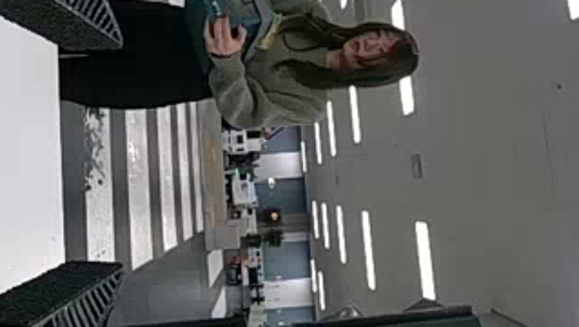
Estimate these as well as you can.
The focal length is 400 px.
<question>Who's closer to the camera, point 220,75 or point 104,209?</question>
<answer>point 220,75</answer>
<question>Which is nearer to us in this shot, point 20,151 or point 407,6?</question>
<answer>point 20,151</answer>
<question>From the camera's point of view, is point 569,26 more than 10 feet away?</question>
<answer>no</answer>
